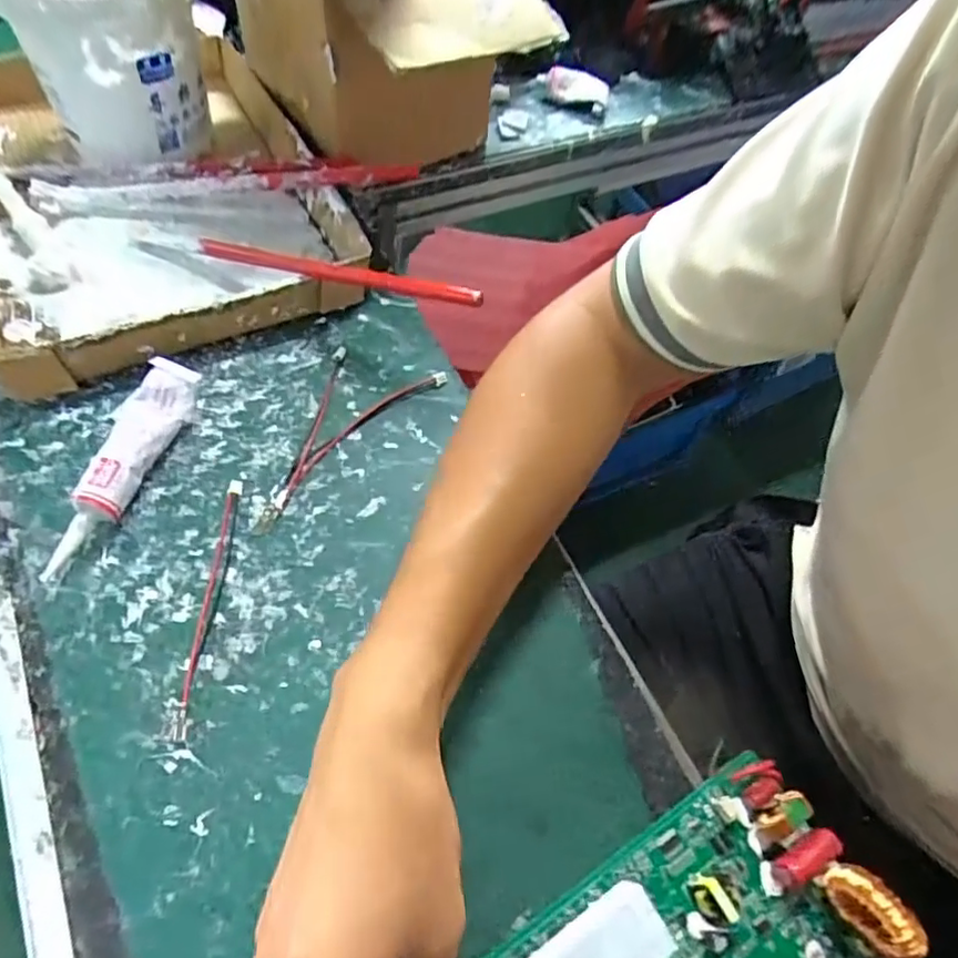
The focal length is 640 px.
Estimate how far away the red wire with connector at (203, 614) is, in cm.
32.8
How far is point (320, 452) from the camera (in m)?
0.38
